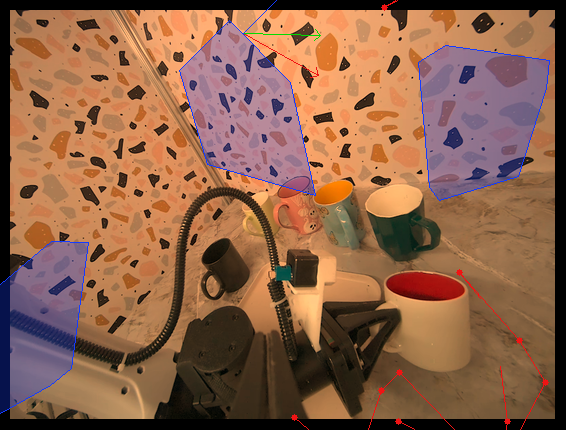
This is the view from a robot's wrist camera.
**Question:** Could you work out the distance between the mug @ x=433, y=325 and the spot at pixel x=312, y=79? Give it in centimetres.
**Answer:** 53.7 cm

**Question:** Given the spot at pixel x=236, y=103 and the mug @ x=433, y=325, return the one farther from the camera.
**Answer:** the spot at pixel x=236, y=103

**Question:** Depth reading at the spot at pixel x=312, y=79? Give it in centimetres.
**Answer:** 57.3 cm

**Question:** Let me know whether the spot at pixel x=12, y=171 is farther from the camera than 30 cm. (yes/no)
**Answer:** yes

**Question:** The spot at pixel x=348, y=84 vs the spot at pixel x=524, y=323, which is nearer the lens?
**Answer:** the spot at pixel x=524, y=323

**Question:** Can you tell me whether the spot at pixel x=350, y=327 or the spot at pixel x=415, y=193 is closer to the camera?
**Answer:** the spot at pixel x=350, y=327

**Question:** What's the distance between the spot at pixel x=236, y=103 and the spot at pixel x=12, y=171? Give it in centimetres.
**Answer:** 60.5 cm

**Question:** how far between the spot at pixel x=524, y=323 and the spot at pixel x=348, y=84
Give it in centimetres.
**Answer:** 49.6 cm

